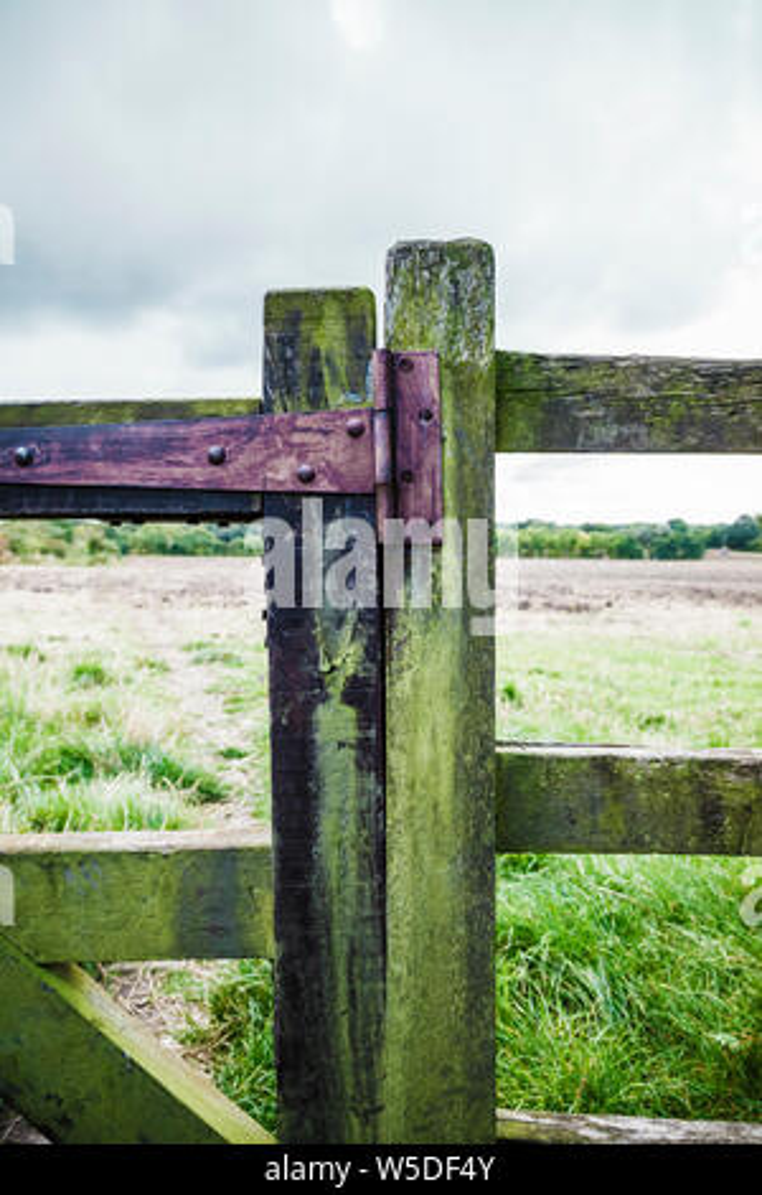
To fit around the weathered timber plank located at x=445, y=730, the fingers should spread 10 cm.
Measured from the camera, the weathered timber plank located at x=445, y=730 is 94 cm away.
